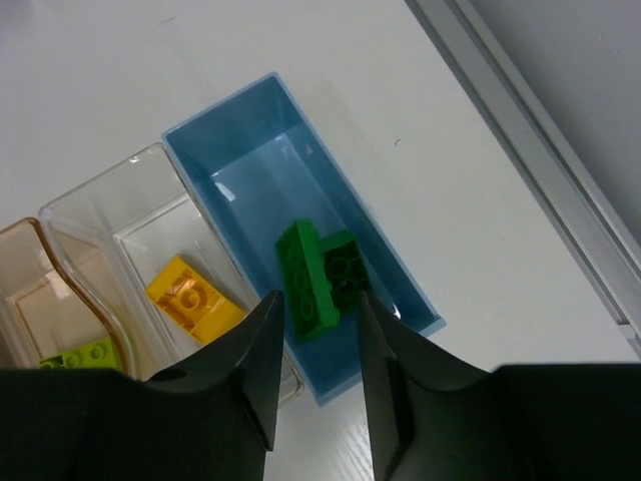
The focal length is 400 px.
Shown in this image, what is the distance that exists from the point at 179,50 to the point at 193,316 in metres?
0.21

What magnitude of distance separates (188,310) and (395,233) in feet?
0.48

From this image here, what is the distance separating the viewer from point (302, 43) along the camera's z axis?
1.009 feet

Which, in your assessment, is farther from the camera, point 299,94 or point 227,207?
point 299,94

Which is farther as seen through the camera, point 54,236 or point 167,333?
point 167,333

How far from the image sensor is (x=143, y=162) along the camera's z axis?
8.80 inches

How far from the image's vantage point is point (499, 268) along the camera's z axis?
0.27 metres

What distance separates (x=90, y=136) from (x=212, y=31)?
0.409 feet

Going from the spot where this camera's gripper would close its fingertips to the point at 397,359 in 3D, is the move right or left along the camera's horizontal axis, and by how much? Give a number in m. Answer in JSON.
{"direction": "right", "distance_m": 0.018}

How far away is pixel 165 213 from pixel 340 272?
0.442 ft

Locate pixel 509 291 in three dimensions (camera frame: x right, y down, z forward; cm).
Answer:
(12.6, 3.2, 27.1)

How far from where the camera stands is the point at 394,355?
88 millimetres

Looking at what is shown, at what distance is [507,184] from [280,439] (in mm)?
236

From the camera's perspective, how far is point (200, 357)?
87mm

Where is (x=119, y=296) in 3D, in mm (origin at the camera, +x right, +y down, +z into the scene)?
(-144, 35, 270)

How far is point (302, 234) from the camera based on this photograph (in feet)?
0.76

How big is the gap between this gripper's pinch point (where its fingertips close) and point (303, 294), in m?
0.08

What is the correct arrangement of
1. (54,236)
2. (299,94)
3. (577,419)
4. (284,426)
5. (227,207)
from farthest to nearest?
(299,94), (227,207), (284,426), (54,236), (577,419)

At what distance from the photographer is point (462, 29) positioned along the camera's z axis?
12.84 inches

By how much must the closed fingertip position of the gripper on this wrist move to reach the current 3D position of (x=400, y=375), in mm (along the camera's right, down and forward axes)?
(17, 3, -74)

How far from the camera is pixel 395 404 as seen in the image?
0.08 m

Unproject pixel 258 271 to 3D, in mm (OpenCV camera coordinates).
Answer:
(-46, 17, 262)

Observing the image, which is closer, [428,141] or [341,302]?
[341,302]

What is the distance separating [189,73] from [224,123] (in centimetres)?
10.0

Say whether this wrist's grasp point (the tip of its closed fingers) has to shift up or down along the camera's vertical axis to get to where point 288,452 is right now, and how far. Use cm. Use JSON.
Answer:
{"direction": "down", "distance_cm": 11.2}

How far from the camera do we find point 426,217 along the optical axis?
0.922 ft

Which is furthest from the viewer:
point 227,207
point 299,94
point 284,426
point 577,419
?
point 299,94
